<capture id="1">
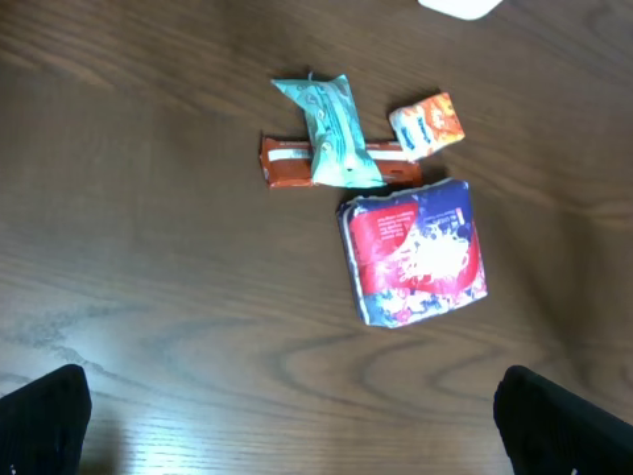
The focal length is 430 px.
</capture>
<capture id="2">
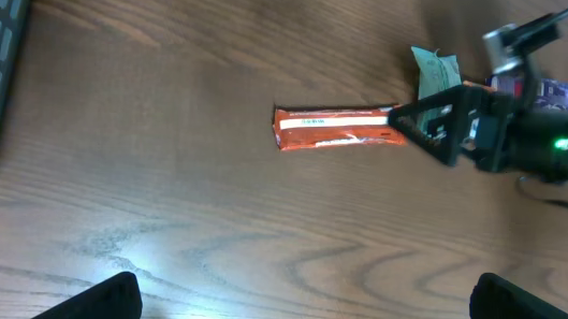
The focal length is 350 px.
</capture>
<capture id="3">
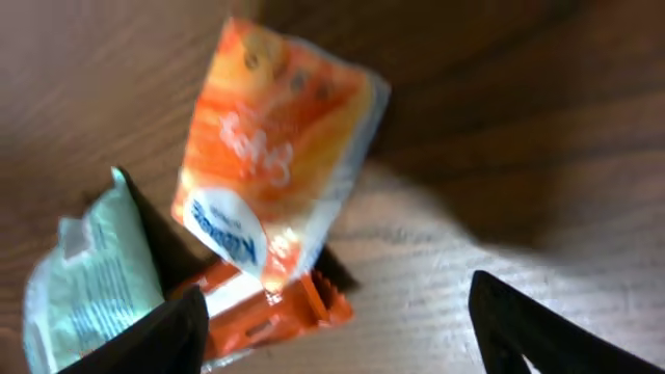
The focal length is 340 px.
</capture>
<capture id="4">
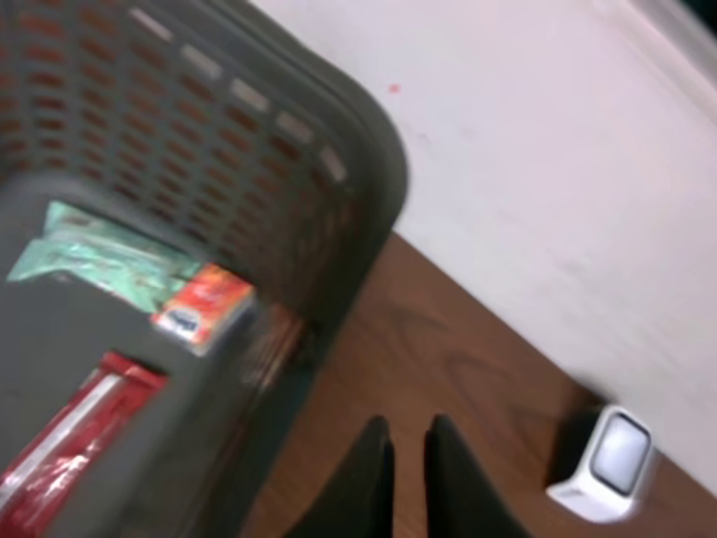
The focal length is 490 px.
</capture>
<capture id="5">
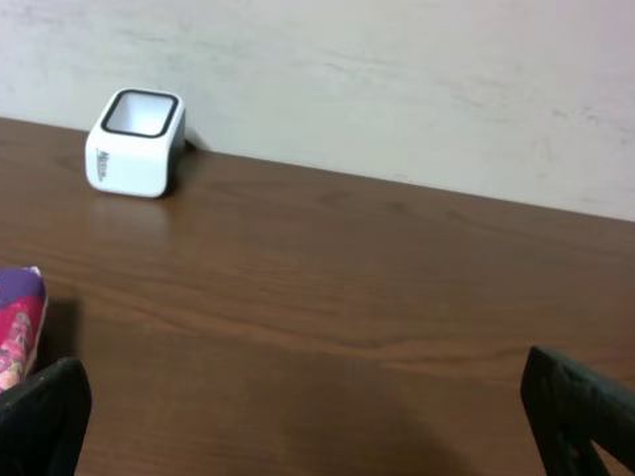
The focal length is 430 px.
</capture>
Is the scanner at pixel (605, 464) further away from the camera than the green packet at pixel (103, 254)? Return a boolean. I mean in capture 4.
true
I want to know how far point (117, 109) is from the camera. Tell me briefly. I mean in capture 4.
Roughly 0.378 meters.
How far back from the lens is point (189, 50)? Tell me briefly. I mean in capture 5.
About 0.540 meters.
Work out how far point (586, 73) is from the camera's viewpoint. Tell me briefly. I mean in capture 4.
Roughly 0.396 meters.
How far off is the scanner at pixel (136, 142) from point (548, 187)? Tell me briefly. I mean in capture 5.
It comes to 0.544 meters.
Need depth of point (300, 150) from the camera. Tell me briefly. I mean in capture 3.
The camera is 0.096 meters from point (300, 150).
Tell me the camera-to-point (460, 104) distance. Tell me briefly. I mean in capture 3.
Approximately 0.104 meters.
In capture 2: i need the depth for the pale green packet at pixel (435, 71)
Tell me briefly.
0.441 meters or so.
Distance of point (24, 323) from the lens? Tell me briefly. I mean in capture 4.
I'd estimate 0.404 meters.
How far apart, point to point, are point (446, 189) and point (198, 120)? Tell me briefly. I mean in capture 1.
I'd say 0.248 meters.
